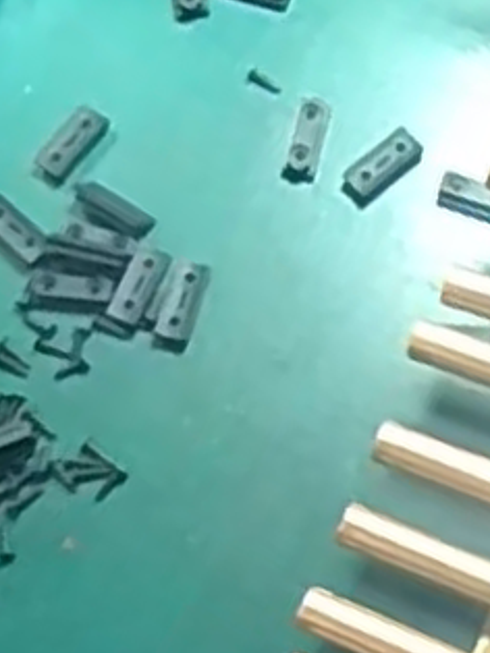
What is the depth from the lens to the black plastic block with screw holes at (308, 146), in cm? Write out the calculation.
Edge pixels: (318, 99), (295, 183)
True size across the view: about 3.9 cm
Size in the image = sqrt((318 - 295)^2 + (183 - 99)^2) = 87 px
Focal length: about 1380 px
Depth = focal length * true size / size in the image = 1380 * 3.9 / 87 = 61.9 cm
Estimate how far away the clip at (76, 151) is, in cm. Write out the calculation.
Edge pixels: (98, 111), (40, 179)
True size across the view: about 4.0 cm
Size in the image = sqrt((98 - 40)^2 + (179 - 111)^2) = 89 px
Depth = focal length * true size / size in the image = 1380 * 4.0 / 89 = 62.0 cm
